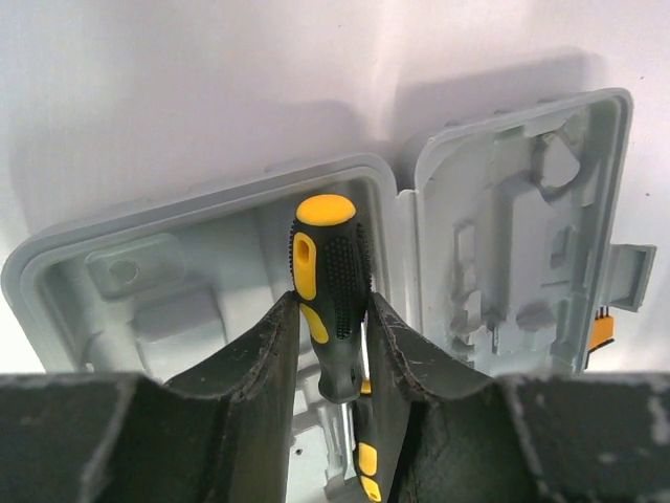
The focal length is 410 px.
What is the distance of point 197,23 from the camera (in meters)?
0.12

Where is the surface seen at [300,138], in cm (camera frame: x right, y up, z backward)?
(-1.3, 4.1, -14.8)

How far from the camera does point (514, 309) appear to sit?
21.5cm

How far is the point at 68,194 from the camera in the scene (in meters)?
0.12

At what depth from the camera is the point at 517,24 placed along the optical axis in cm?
17.0

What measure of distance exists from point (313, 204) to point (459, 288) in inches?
4.24

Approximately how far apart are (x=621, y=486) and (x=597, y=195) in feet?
0.72

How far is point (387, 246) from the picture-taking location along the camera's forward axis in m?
0.15

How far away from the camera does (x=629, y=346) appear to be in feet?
1.08

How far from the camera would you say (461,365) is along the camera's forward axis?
0.08 meters

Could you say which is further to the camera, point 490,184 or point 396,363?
point 490,184

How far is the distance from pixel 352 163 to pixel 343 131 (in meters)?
0.02

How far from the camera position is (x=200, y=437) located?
0.05 metres

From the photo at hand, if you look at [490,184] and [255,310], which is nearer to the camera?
[255,310]

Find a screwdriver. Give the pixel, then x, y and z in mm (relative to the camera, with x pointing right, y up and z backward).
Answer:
(327,263), at (-3, -4, -126)

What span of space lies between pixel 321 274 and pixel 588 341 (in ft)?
0.66

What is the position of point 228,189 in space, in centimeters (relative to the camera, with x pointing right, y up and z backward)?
(-3.4, 2.0, -12.8)

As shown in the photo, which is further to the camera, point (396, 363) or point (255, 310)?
point (255, 310)
